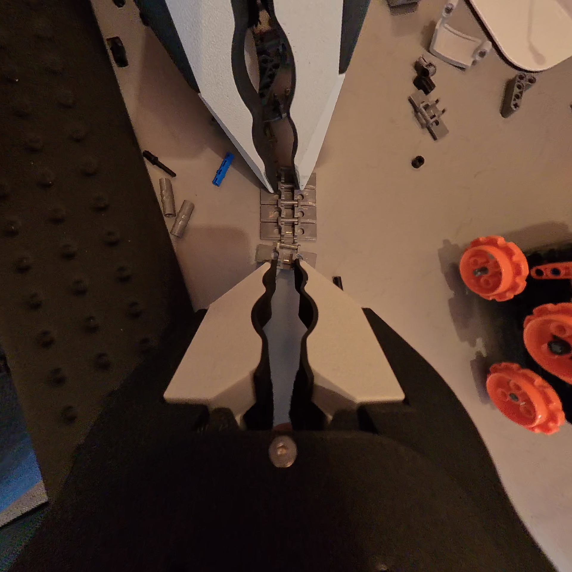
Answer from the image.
The surface at <170, 346> or the surface at <198, 216>, which one's closer?
Answer: The surface at <170, 346>.
In this picture, how far from the camera is the surface at <371, 266>? Roughly is fine. Don't use digits.
Answer: Seventeen centimetres.
Am I right that the surface at <438, 224> is closer to the camera than the surface at <52, 303>, or not? True or false?
Answer: False.
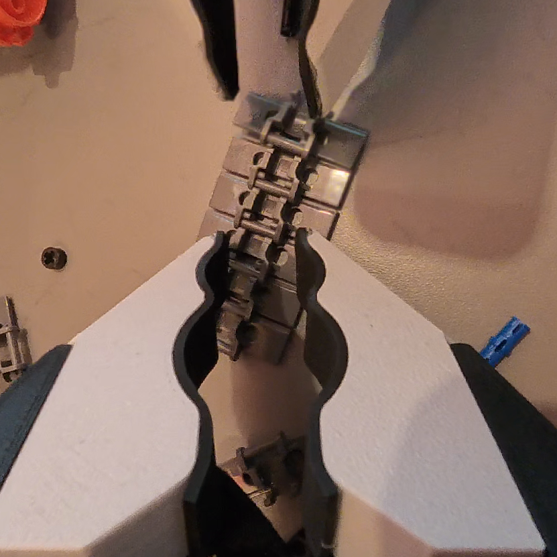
The surface at <231, 206> or the surface at <183, 540>, which one's closer?
Answer: The surface at <183, 540>.
In this picture, how far from the camera is the surface at <373, 413>? Roughly is fine. Don't use digits.
Answer: Eight centimetres.
Am I right that the surface at <470, 389> is closer to the camera than the surface at <550, 13>, or not? True or false?
Answer: True.
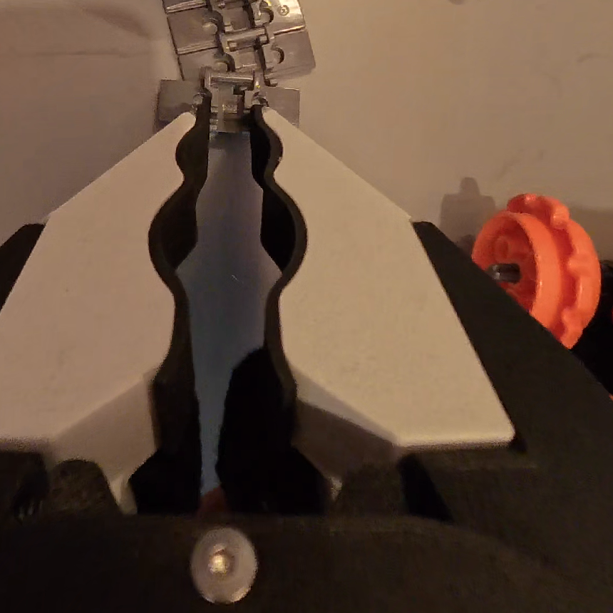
The surface at <146, 132> or the surface at <324, 466>, which one's closer?
Answer: The surface at <324, 466>.
In this picture, how far from the camera is the surface at <554, 318>? Roughly is fine. Don't use digits.
Answer: Fifteen centimetres.
Am I right that the surface at <123, 460> is closer to the camera than the surface at <189, 214>, or not? True or false?
Answer: True.
